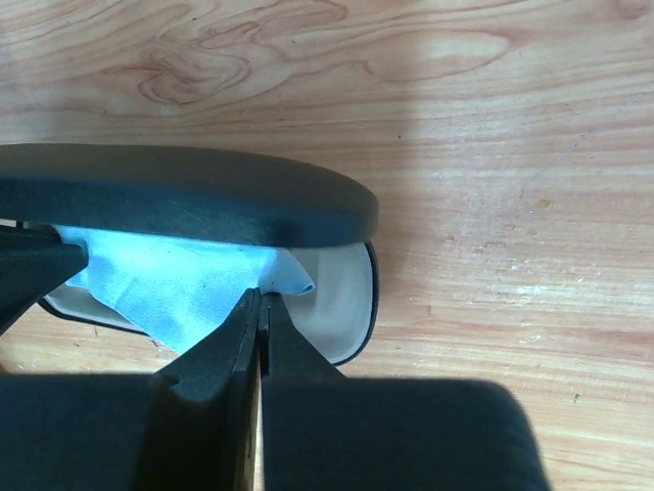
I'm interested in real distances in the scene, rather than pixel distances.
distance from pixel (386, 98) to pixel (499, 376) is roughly 0.122 m
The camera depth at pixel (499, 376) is 0.190 m.
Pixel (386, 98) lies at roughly 0.152 m from the camera.
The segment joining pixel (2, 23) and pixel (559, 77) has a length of 0.205 m.
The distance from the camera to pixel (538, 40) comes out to 0.139 m.
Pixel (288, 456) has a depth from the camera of 0.030 m.
